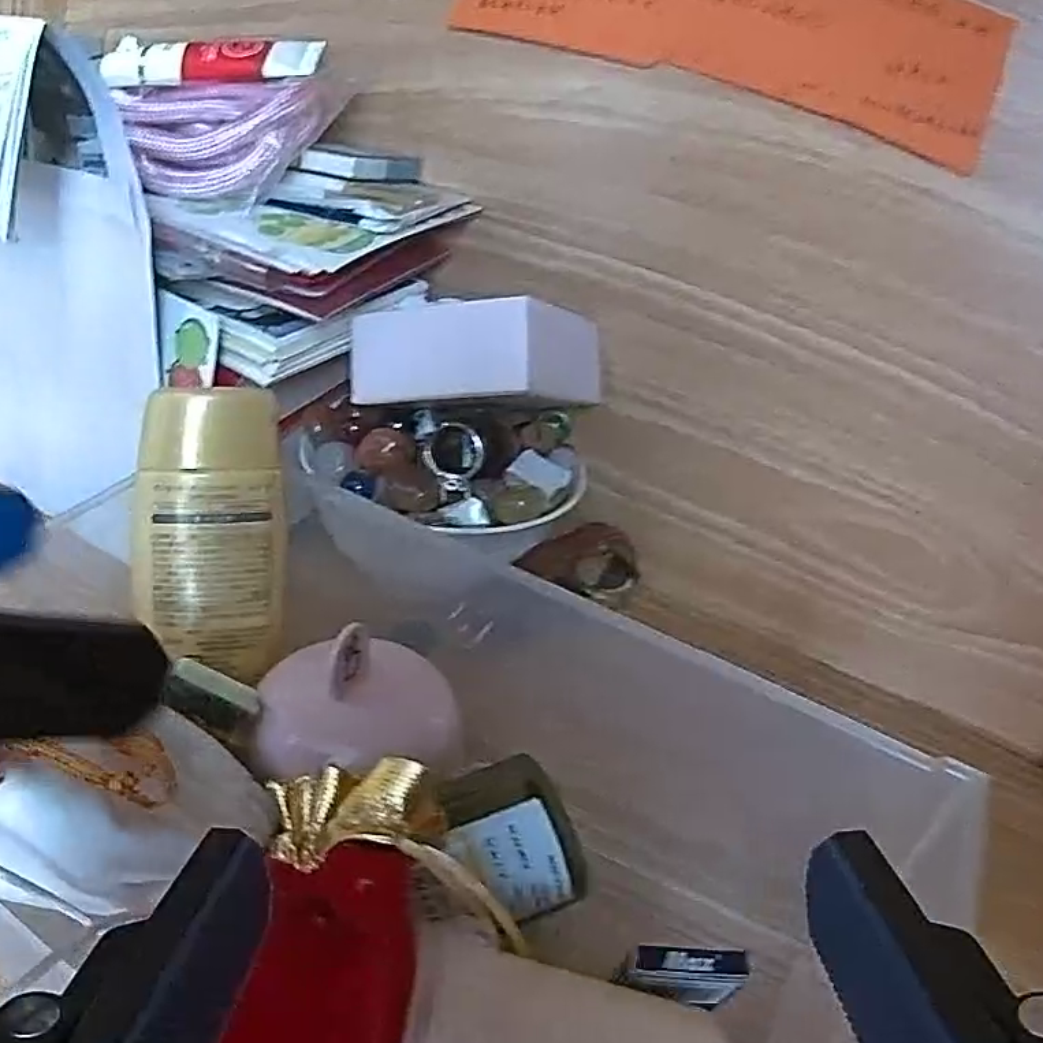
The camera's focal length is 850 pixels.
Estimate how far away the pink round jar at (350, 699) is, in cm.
23.5
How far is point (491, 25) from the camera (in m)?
0.271
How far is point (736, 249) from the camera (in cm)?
28.6
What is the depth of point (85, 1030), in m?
0.066
